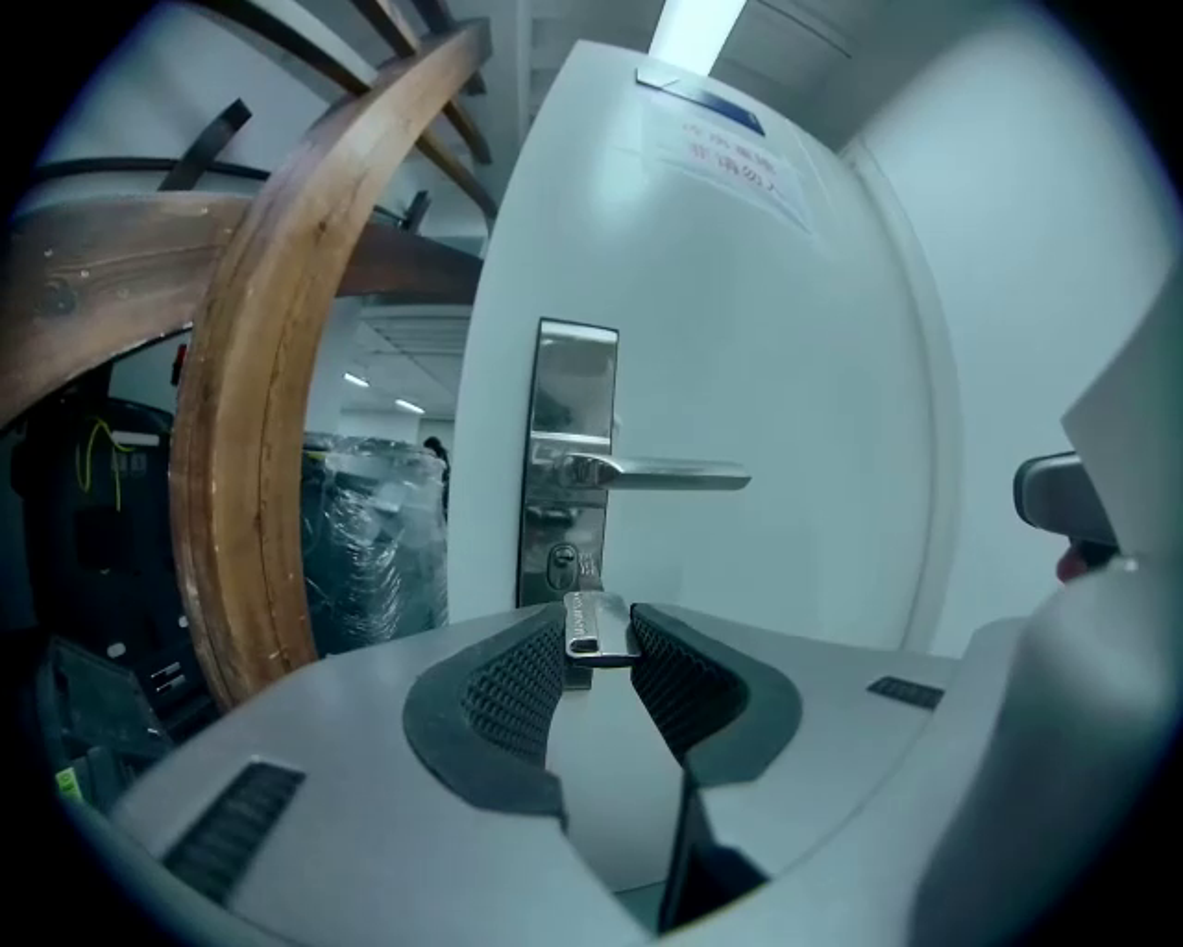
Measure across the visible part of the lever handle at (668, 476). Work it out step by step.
True size ≈ 13.8 cm
Edges: (556, 468), (748, 482)
Size in pixels = √((748 − 556)² + (482 − 468)²) = 193 px
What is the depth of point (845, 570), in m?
0.296
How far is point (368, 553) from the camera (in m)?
0.654
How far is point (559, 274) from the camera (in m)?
0.215
